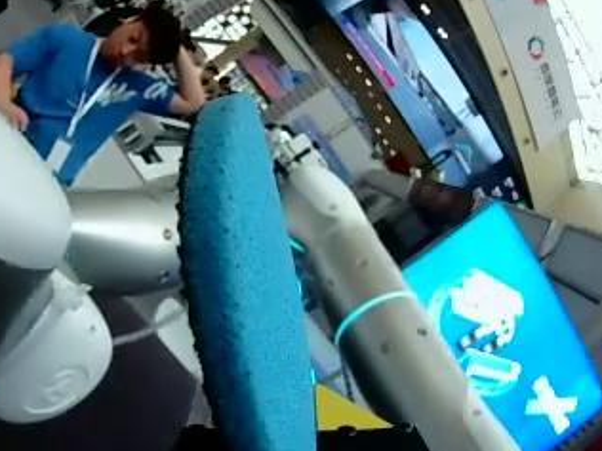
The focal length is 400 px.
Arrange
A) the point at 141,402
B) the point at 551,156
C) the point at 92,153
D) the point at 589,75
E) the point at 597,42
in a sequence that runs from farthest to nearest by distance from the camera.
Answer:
the point at 551,156 → the point at 589,75 → the point at 597,42 → the point at 92,153 → the point at 141,402

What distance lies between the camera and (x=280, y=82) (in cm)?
573.7

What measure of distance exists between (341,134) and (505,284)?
473.8 centimetres

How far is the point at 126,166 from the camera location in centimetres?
229.3

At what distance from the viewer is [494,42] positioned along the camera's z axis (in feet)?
15.829

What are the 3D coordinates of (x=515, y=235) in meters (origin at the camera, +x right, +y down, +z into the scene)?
(0.792, 0.033, 1.345)

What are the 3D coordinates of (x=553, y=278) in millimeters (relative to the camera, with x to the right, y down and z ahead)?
(2151, 448, 2938)

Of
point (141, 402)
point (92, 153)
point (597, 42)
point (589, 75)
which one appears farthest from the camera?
point (589, 75)

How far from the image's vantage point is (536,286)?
1315 mm

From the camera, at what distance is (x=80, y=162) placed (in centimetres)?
128.9

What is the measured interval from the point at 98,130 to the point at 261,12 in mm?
5202

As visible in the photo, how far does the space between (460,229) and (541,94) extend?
5.166 metres

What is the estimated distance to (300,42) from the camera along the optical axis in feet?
18.367

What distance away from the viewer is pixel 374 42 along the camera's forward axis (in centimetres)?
536.8

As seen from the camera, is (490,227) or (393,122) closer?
(490,227)

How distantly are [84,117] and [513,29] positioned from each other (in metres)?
5.703

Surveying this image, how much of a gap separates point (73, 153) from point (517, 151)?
588.7 centimetres

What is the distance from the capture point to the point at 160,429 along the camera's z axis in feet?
2.400

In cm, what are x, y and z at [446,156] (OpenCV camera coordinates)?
(212.4, -100.8, 557.0)

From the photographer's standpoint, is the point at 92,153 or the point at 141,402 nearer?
the point at 141,402

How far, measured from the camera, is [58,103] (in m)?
1.121

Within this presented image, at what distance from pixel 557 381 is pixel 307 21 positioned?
570.5 cm

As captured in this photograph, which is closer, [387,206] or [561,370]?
[561,370]
